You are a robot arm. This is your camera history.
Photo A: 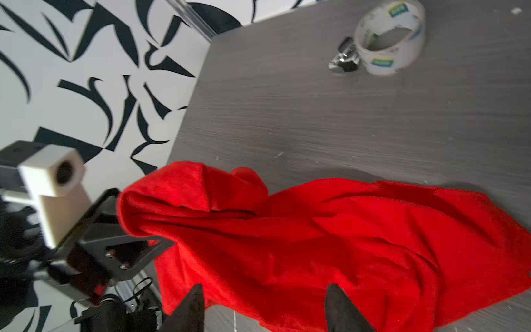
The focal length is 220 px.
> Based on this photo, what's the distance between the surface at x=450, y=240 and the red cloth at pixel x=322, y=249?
0.131 metres
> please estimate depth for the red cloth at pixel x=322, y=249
0.270 metres
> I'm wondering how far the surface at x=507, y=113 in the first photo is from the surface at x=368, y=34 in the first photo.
0.208 metres
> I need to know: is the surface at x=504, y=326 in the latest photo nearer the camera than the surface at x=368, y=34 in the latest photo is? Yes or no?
yes
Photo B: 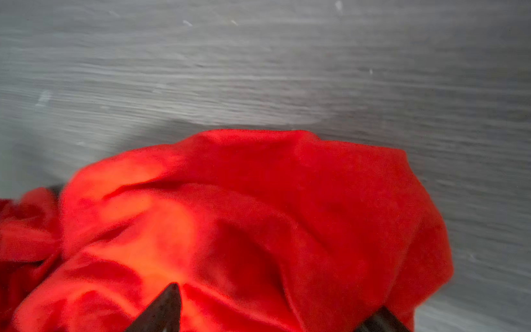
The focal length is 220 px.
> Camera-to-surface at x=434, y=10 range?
0.088 metres
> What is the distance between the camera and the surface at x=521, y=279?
0.085 metres
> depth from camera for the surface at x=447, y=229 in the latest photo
0.093 metres
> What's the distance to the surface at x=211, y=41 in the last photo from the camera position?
0.126 metres
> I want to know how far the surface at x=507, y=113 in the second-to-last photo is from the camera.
0.239 metres
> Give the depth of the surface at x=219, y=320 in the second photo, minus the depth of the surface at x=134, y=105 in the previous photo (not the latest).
-0.566 metres
